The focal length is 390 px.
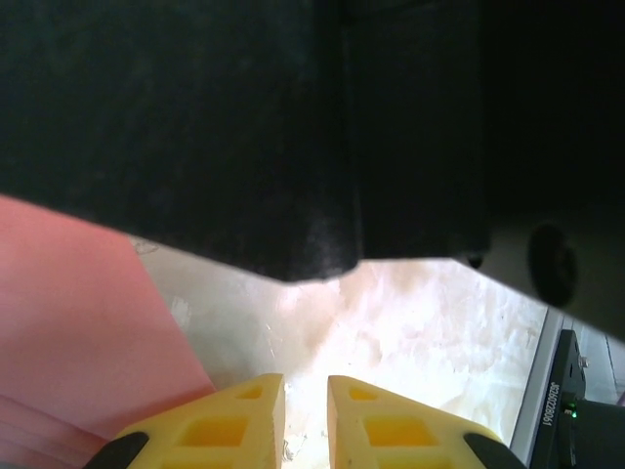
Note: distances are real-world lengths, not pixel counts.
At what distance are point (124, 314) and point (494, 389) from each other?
0.225 metres

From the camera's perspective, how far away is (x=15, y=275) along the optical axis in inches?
2.55

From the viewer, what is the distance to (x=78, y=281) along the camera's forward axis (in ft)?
0.230

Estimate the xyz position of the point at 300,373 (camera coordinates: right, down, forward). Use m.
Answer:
(-0.002, 0.040, 0.113)

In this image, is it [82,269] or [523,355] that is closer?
[82,269]

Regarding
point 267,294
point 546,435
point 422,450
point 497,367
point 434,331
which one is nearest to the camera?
point 422,450

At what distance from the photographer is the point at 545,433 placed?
0.880 feet

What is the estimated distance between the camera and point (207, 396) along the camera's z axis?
0.072 meters

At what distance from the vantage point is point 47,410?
0.065 meters

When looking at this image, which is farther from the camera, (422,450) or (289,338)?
(289,338)

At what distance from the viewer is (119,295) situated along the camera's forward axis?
7.5cm

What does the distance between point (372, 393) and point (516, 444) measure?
0.792ft

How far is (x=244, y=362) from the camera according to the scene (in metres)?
0.099

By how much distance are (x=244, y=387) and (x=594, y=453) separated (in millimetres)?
306

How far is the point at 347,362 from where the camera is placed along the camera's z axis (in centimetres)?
12.9

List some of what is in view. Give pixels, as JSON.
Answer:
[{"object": "black casing", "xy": [245, 137]}]

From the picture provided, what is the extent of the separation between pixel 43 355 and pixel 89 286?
0.013 m

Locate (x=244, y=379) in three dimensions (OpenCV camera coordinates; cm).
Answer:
(-1.3, 3.0, 8.1)
